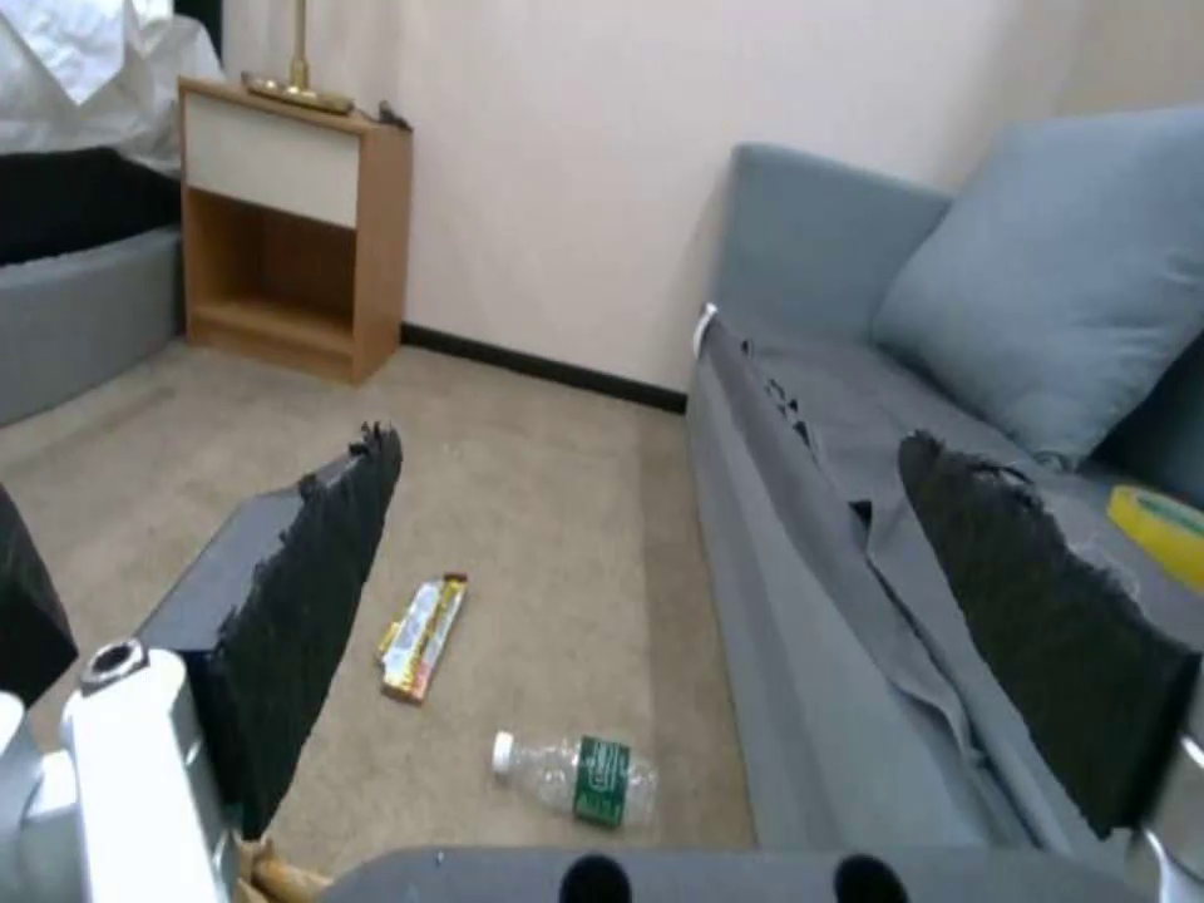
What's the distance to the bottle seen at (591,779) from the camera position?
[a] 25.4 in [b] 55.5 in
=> [a]
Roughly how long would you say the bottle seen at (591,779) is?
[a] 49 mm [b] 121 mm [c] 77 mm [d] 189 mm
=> [d]
